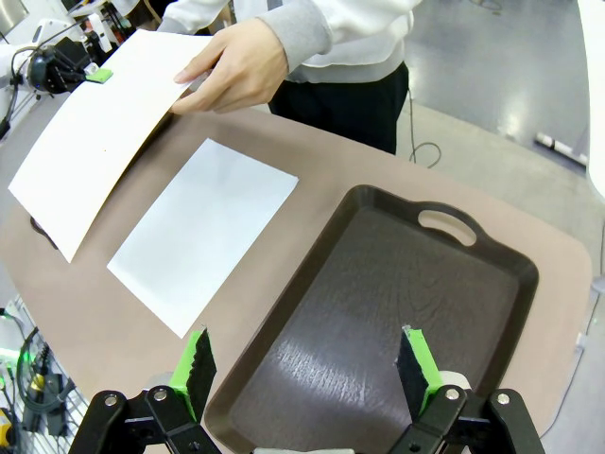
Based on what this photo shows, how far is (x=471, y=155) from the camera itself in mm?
1534

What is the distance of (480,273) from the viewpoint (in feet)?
1.33

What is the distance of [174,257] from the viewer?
50.7 cm

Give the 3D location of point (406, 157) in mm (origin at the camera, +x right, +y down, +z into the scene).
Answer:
(501, -383, 1591)

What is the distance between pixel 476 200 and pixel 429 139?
1.30 m

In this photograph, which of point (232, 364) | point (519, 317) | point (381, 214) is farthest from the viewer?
point (381, 214)

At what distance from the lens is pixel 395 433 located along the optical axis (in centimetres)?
34.0

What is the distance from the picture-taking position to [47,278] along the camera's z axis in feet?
1.79

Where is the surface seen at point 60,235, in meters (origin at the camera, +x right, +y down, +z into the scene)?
(-0.268, -0.001, 0.306)

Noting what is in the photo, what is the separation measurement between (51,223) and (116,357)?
0.807 ft

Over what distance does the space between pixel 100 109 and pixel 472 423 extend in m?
0.45

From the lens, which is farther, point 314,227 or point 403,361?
point 314,227

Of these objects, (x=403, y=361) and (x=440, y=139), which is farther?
(x=440, y=139)

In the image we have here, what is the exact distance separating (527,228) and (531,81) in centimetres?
200.9

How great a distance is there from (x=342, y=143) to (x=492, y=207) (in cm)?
25.9

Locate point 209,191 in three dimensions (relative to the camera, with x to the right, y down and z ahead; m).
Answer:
(-0.158, -0.074, 0.552)

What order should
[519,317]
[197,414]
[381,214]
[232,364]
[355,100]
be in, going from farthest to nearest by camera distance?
[355,100] > [381,214] > [232,364] > [519,317] > [197,414]

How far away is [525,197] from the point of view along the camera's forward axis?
138.2 centimetres

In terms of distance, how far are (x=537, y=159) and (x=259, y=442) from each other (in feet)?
5.95

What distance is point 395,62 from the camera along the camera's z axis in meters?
0.60

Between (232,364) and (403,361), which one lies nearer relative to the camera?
(403,361)

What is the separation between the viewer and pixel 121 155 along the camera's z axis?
315 millimetres

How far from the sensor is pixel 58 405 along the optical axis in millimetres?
531
